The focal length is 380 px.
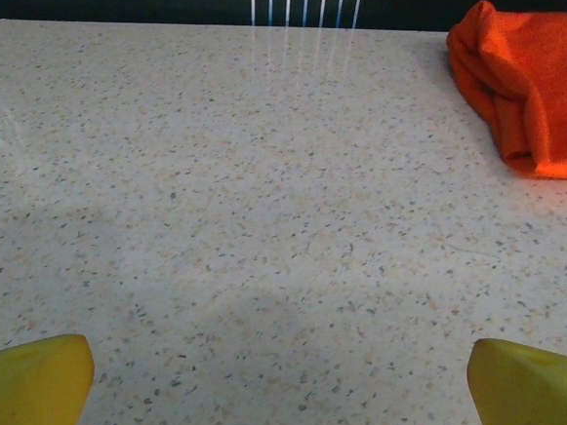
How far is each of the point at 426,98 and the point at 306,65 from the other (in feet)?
0.351

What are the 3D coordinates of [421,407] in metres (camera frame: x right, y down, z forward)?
(0.056, 0.080, 0.153)

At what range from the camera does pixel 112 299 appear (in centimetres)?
17.7

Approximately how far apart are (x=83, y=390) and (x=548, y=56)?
1.227 feet

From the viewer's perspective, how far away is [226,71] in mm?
327

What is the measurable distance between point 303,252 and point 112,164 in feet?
0.447

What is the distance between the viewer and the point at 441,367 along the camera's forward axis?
0.165 metres

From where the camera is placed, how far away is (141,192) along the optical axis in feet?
0.739

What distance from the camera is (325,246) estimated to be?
20.6cm

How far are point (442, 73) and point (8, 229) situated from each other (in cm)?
35.1

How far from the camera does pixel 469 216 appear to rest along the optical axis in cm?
22.7

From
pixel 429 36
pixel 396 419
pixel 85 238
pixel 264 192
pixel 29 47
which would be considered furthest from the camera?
pixel 429 36

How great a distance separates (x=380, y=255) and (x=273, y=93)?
0.169 metres

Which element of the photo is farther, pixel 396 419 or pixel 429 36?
pixel 429 36

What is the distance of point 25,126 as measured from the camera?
26.2 cm

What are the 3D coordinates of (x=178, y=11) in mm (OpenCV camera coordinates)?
(-111, -213, 399)

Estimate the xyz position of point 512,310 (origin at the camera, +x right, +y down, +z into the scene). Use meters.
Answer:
(0.112, 0.048, 0.186)

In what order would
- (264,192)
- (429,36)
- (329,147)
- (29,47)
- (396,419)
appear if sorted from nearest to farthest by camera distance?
(396,419)
(264,192)
(329,147)
(29,47)
(429,36)

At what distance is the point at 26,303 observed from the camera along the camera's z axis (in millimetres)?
173

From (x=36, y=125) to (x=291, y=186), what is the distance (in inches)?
7.39

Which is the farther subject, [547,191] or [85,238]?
[547,191]

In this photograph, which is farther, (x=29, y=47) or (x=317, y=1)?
(x=317, y=1)

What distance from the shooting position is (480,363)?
0.090 metres
